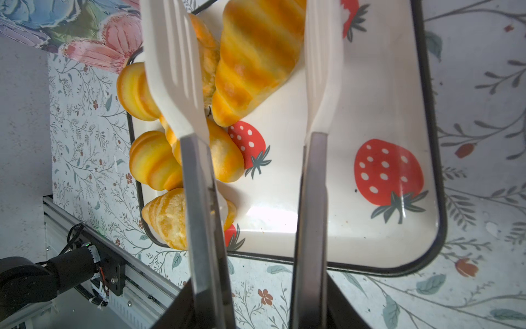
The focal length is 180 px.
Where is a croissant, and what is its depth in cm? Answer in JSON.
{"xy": [263, 25], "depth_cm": 14.3}
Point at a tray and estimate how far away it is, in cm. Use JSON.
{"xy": [384, 243], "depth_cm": 15.1}
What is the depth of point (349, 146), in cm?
16.0
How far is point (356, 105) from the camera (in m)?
0.155
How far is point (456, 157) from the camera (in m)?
0.132
